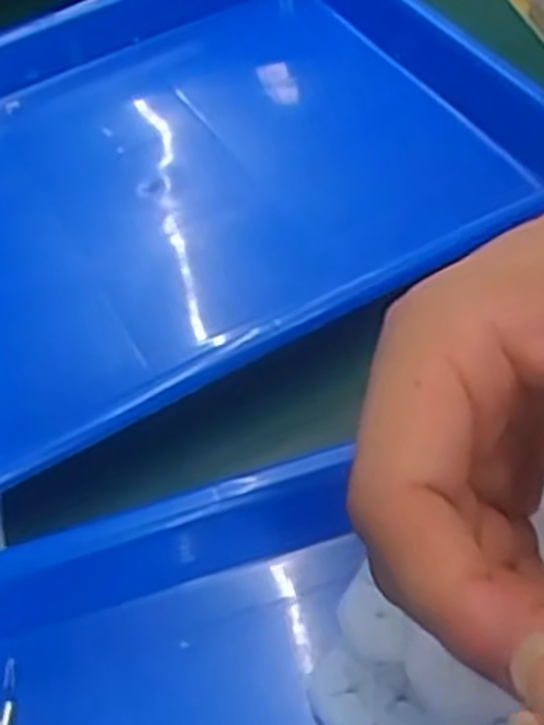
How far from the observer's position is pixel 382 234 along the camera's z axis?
1.313 ft

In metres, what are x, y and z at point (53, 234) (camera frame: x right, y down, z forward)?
(-0.100, -0.059, 0.417)

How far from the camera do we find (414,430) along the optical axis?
0.628 feet

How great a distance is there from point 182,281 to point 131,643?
0.501 ft

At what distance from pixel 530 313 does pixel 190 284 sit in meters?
0.206

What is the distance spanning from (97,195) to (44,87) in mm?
83

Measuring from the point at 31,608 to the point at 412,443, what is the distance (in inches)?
6.37

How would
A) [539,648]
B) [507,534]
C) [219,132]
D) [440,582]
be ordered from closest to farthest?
[539,648], [440,582], [507,534], [219,132]

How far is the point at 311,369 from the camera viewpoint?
37.1 centimetres

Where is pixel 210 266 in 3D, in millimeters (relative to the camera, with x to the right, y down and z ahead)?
(-26, -41, 394)

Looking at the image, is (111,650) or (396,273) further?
(396,273)

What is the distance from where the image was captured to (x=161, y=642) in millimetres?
301

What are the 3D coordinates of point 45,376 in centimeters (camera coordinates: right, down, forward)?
(-8.9, 0.5, 36.2)

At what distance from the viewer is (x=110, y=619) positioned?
303mm

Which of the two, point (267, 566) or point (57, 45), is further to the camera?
point (57, 45)

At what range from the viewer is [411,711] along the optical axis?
10.95 inches

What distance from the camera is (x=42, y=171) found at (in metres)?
0.441

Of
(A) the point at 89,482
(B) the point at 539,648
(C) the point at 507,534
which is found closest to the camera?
(B) the point at 539,648

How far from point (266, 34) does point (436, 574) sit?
1.271ft

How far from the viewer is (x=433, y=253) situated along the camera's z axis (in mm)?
360

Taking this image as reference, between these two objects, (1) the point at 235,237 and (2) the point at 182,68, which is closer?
(1) the point at 235,237

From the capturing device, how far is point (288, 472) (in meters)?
0.307

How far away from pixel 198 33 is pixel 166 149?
0.329 feet
